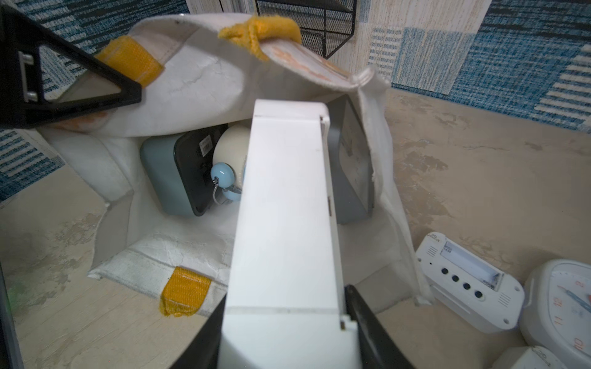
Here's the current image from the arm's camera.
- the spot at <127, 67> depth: 180 mm.
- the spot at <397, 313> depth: 222 mm.
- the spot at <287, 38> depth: 148 mm.
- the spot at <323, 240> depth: 92 mm.
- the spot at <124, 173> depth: 192 mm.
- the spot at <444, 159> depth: 342 mm.
